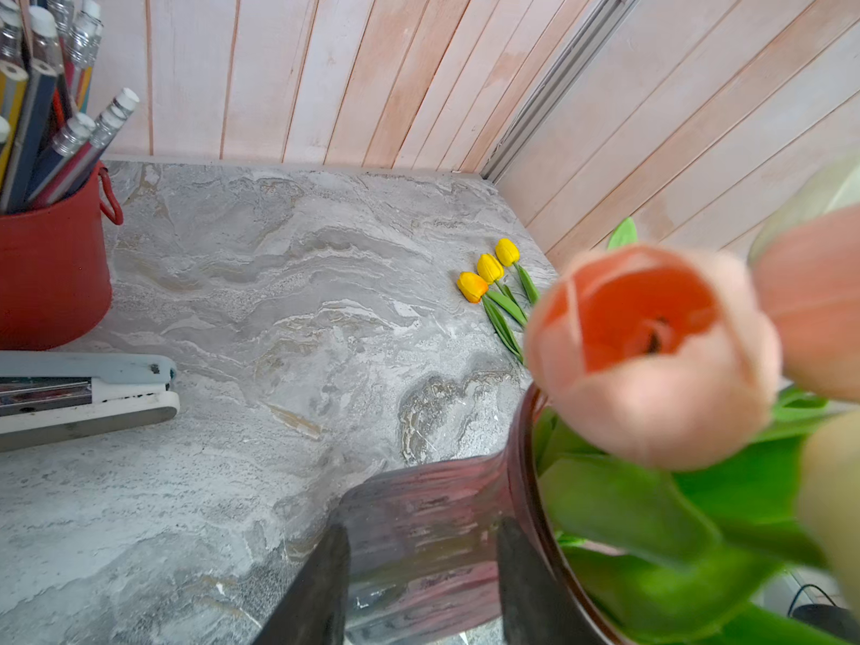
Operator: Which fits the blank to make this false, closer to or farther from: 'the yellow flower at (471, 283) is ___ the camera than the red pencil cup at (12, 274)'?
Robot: closer to
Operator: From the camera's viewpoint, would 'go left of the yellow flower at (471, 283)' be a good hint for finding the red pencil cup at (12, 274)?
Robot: yes
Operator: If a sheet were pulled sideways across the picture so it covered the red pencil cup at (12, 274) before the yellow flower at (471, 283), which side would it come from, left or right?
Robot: left
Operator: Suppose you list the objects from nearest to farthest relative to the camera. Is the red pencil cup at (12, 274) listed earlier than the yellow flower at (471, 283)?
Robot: yes
